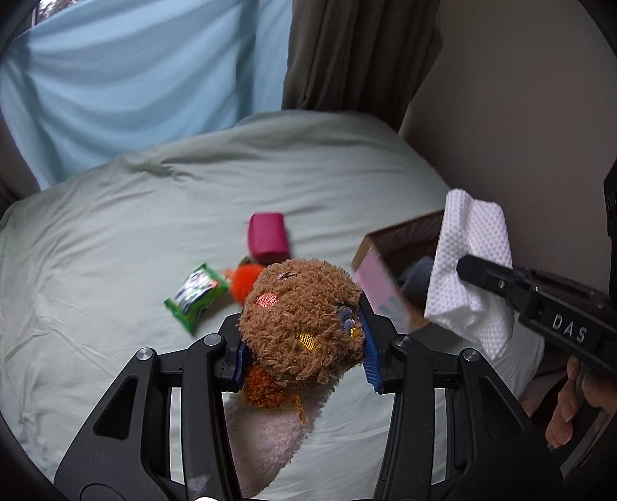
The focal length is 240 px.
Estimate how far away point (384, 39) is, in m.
0.641
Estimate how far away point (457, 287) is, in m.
0.132
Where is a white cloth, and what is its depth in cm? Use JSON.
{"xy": [478, 315], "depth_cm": 12.1}
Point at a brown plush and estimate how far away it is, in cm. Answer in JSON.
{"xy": [294, 336], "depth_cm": 7.4}
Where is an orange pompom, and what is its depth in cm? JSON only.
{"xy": [243, 279], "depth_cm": 35.2}
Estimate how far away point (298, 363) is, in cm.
7.0
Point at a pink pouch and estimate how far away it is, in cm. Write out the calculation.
Pixel: (268, 246)
Opposite edges: (248, 241), (286, 234)
Apparent span = sqrt((286 - 248)^2 + (241 - 234)^2) = 39 px
Physical span ≈ 7.2 cm
Distance from the camera = focal length * physical span / apparent span = 240 * 7.2 / 39 = 44.3 cm
